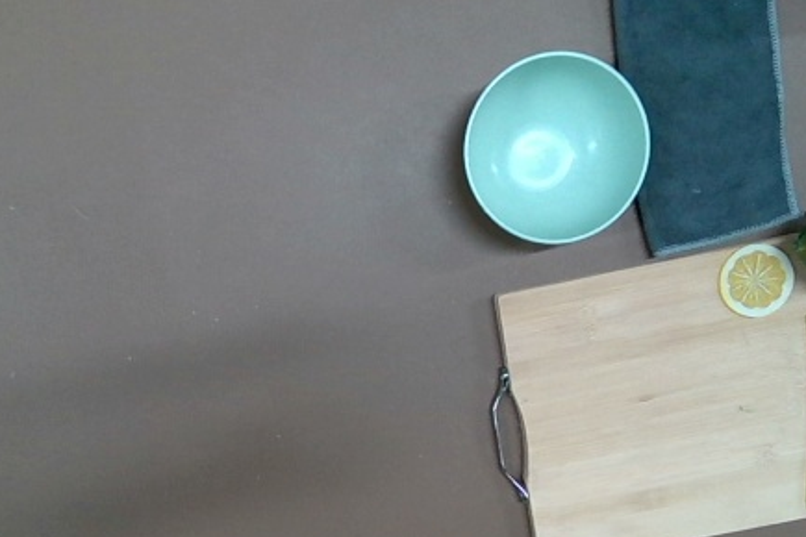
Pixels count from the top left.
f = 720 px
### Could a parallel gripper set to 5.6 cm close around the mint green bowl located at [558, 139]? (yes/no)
No.

